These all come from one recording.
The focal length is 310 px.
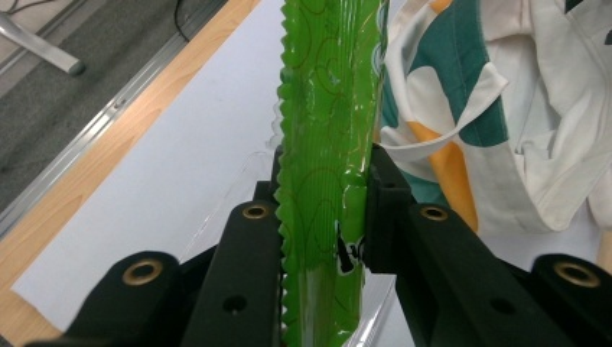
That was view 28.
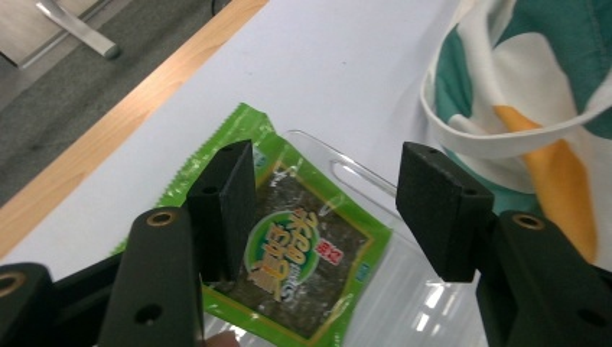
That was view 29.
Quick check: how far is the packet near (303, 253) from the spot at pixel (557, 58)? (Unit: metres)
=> The Euclidean distance from the packet near (303, 253) to the spot at pixel (557, 58) measures 0.206 m.
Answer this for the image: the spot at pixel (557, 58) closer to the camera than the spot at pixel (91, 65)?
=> Yes.
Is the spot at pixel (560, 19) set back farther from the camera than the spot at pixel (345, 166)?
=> No.
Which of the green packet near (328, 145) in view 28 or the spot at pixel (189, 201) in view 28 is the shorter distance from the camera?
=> Looking at the green packet near (328, 145) in view 28 and the spot at pixel (189, 201) in view 28, what sits nearer the lens is the green packet near (328, 145) in view 28.
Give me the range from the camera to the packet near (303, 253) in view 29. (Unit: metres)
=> As far as I can tell, the packet near (303, 253) in view 29 is 0.205 m from the camera.
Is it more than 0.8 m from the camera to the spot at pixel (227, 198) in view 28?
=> No.
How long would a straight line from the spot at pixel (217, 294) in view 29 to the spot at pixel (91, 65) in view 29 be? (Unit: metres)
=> The direct distance between the spot at pixel (217, 294) in view 29 and the spot at pixel (91, 65) in view 29 works out to 1.414 m.
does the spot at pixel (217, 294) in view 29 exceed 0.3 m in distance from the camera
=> No.
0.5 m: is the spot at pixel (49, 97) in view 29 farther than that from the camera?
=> Yes.
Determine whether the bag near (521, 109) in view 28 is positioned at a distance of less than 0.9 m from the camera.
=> Yes.
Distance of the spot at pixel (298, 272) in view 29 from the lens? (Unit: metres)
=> From where the picture was taken, the spot at pixel (298, 272) in view 29 is about 0.203 m away.
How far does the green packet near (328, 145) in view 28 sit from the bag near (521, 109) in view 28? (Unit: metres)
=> The Euclidean distance from the bag near (521, 109) in view 28 to the green packet near (328, 145) in view 28 measures 0.404 m.
